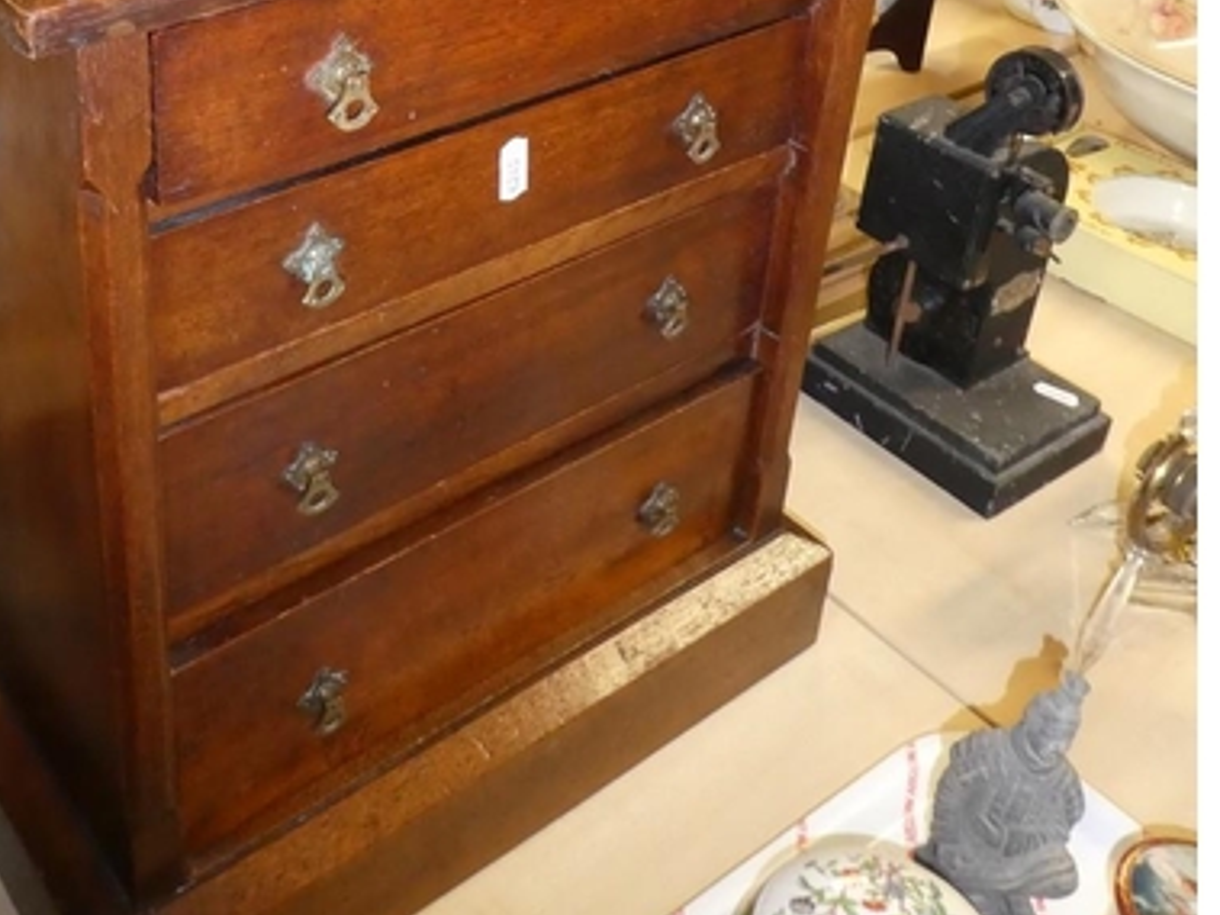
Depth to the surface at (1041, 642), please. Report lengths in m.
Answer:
That's 1.184 m.
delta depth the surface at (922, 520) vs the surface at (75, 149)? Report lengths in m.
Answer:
I'd say 0.394 m.
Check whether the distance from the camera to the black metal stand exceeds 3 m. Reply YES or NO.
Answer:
NO
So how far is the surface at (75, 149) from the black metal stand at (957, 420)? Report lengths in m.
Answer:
Close to 0.580 m.
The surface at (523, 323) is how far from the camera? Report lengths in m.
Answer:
It's roughly 1.027 m from the lens.
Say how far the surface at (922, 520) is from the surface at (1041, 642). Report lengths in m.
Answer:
Roughly 0.099 m in a straight line.
